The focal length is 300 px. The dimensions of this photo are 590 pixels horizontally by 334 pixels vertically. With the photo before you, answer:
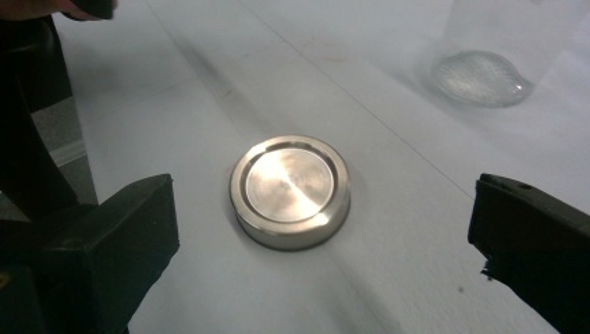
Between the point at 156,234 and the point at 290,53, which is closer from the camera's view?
the point at 156,234

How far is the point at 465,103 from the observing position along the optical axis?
0.757 ft

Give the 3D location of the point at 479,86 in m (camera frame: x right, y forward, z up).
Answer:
(0.139, 0.226, 0.060)

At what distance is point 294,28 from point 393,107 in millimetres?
147

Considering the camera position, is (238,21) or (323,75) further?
(238,21)

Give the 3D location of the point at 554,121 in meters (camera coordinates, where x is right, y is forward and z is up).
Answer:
(0.185, 0.214, 0.032)

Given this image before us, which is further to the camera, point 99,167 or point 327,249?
point 99,167

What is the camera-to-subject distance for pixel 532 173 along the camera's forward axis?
0.190 metres

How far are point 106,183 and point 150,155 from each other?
3.5 centimetres

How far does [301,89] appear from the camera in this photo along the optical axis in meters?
0.255

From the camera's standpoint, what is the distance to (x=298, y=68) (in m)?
0.272

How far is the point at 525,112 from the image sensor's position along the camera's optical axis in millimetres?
222

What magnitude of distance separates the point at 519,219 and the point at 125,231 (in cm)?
9.0

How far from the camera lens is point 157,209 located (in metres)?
0.076

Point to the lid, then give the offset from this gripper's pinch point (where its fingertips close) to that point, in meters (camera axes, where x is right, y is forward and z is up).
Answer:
(291, 189), offset (-0.011, 0.063, -0.007)

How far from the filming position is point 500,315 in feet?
0.475

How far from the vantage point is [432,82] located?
0.249 meters

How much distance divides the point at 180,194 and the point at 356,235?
0.384ft
